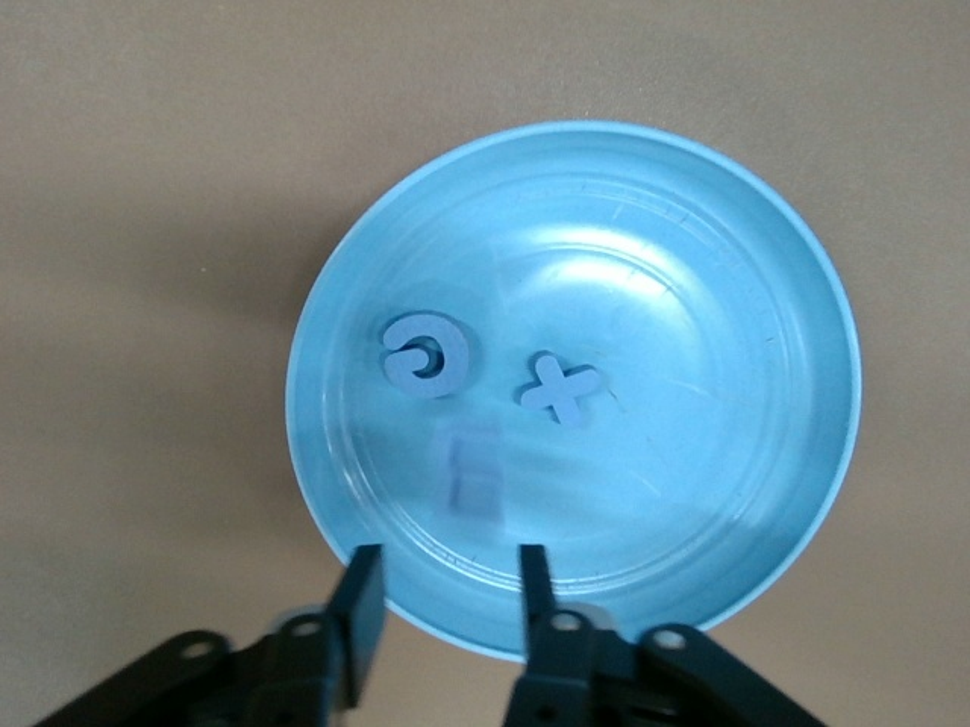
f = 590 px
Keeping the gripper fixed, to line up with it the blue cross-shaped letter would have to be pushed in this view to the left.
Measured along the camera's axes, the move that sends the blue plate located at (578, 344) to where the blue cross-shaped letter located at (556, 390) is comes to 0.7 centimetres to the left, 1.6 centimetres down and 0.3 centimetres forward.
